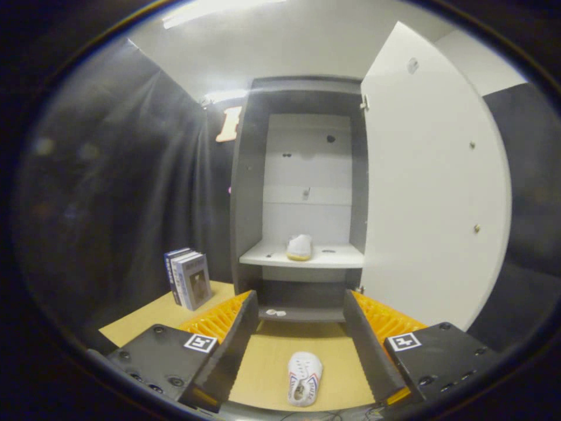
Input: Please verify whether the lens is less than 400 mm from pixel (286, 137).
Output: no
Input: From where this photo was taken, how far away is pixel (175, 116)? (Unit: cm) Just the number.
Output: 85.0
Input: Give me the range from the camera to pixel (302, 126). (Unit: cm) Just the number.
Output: 73.9
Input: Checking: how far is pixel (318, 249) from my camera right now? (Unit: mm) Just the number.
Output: 579
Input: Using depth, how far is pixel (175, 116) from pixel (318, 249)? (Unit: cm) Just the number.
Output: 109.0
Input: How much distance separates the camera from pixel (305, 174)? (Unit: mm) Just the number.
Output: 732
